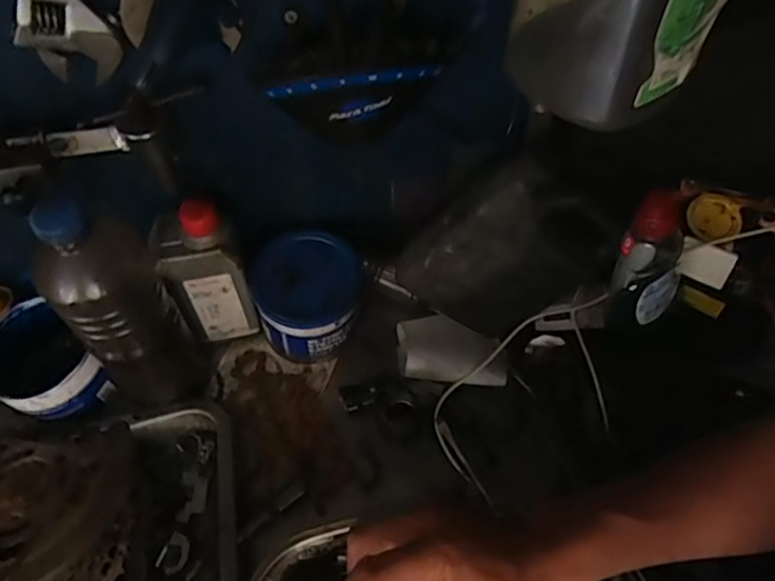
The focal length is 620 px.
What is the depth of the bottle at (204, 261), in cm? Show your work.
Edge pixels: (182, 201), (233, 339)
Actual size ~ 13.6 cm
Size in the image = sqrt((233 - 182)**2 + (339 - 201)**2) = 147 px
Distance from the camera = focal length * actual size / size in the image = 620 * 13.6 / 147 = 57.4 cm
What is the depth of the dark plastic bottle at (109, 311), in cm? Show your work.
Edge pixels: (36, 202), (200, 394)
Actual size ~ 20.3 cm
Size in the image = sqrt((200 - 36)**2 + (394 - 202)**2) = 253 px
Distance from the camera = focal length * actual size / size in the image = 620 * 20.3 / 253 = 49.7 cm
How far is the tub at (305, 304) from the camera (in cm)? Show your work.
Edge pixels: (305, 230), (305, 362)
Actual size ~ 13.1 cm
Size in the image = 362 - 230 = 132 px
Distance from the camera = focal length * actual size / size in the image = 620 * 13.1 / 132 = 61.5 cm
